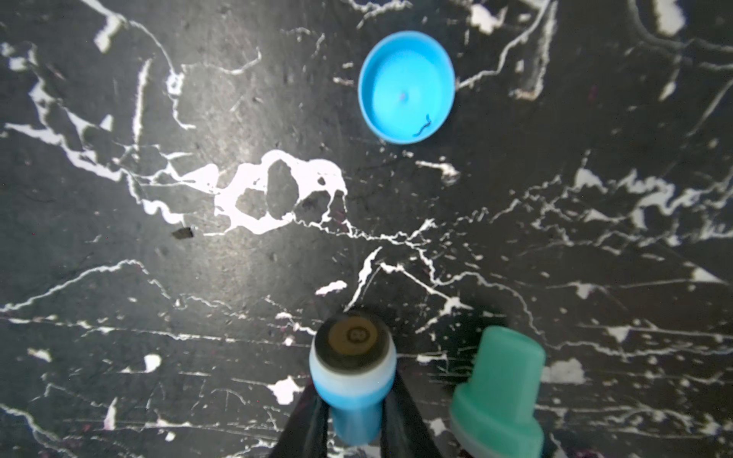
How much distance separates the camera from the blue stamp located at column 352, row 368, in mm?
70mm
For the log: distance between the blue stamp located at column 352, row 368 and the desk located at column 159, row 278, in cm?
7.4cm
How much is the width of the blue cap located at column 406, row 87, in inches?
1.1in
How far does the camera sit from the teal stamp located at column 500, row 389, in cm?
7.8cm
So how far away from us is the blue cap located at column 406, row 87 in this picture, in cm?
7.5cm
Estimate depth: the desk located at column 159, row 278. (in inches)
3.6in
